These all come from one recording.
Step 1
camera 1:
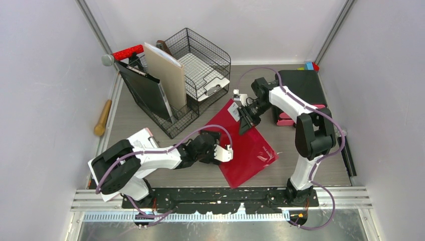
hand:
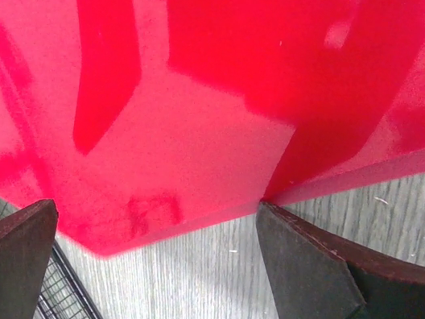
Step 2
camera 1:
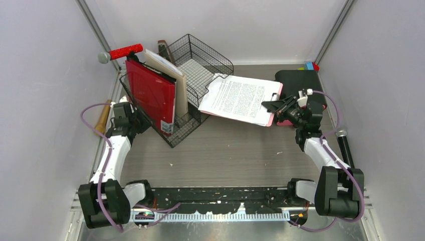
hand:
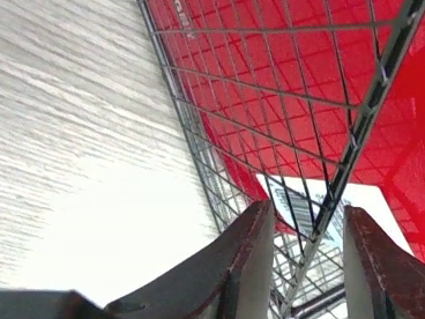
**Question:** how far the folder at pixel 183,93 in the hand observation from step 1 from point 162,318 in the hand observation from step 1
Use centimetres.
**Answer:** approx. 14.3 centimetres

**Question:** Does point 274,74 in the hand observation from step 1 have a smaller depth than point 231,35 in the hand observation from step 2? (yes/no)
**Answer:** yes

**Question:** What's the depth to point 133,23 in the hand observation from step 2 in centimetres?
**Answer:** approx. 22.8 centimetres

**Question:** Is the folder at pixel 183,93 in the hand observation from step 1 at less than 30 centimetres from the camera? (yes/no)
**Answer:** yes

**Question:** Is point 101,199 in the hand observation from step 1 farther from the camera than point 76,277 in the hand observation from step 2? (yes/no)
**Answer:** no

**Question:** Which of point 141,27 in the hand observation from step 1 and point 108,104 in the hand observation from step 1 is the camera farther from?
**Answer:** point 108,104 in the hand observation from step 1

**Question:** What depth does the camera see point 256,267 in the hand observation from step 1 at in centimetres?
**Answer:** approx. 16.7 centimetres

